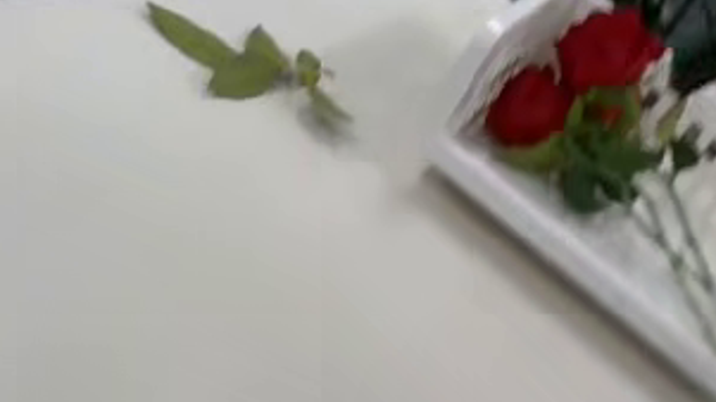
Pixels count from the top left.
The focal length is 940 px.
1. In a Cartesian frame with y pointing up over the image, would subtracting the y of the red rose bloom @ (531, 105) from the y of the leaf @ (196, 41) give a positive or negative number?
positive
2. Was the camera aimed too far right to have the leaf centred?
yes
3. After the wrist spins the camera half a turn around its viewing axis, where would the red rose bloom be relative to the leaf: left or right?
left
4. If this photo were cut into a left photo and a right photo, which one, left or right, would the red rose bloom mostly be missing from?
left
